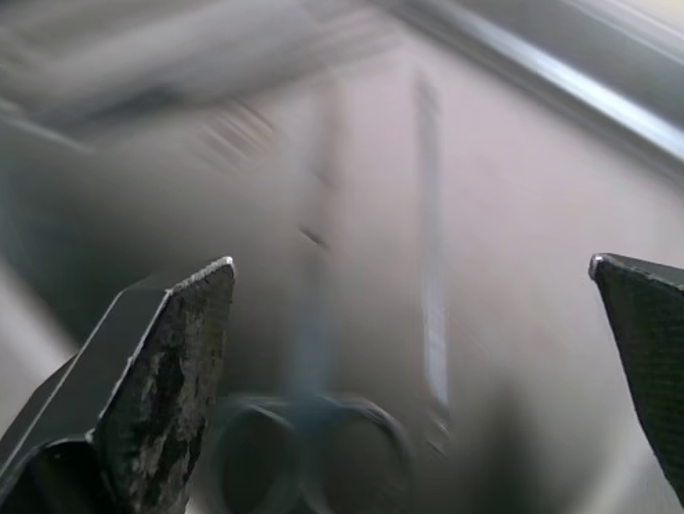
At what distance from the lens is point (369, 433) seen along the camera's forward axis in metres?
0.12

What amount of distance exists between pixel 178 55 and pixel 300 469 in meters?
0.15

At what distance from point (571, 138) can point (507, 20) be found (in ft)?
0.16

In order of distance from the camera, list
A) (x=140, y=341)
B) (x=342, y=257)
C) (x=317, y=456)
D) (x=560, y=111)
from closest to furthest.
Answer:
(x=140, y=341) → (x=317, y=456) → (x=342, y=257) → (x=560, y=111)

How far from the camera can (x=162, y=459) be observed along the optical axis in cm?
7.0

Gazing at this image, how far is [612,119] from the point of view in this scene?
17.2 cm

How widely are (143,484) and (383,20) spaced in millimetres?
188

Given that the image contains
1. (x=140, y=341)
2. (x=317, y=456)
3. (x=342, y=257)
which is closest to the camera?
(x=140, y=341)

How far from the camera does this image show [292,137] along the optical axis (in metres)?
0.17

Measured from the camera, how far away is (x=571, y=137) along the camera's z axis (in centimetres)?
17.5

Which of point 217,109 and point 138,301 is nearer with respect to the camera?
point 138,301

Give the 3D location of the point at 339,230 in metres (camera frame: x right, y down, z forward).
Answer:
(-0.001, -0.008, 0.154)

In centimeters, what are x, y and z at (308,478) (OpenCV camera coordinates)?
(-0.7, 4.7, 11.7)

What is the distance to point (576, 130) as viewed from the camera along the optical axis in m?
0.18

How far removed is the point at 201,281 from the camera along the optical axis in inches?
3.25

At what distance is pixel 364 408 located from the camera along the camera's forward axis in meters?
0.13

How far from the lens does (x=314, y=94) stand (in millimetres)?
187

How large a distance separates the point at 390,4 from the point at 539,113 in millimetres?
75

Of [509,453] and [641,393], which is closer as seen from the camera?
[641,393]

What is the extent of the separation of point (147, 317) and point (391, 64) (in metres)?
0.15

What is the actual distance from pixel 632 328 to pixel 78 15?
0.711 feet

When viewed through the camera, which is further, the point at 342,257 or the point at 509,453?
the point at 342,257

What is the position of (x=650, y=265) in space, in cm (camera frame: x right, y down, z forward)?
(5.0, 0.1, 8.6)
